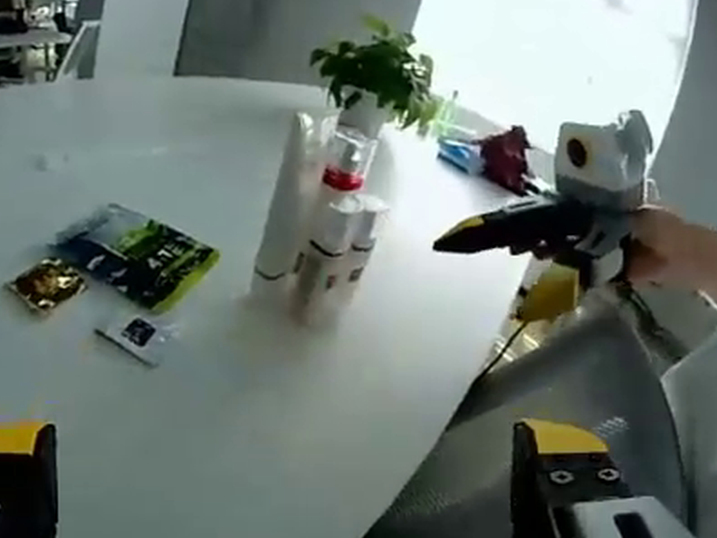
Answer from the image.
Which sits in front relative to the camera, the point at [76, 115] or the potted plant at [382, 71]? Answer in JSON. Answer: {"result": "point at [76, 115]"}
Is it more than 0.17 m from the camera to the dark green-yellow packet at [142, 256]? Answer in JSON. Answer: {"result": true}
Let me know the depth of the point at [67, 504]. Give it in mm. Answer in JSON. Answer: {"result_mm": 144}
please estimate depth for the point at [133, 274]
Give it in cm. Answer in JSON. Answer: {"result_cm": 31.4}
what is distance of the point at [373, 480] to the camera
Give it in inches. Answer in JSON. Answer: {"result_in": 9.8}
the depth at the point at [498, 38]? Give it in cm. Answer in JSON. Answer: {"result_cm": 204.1}
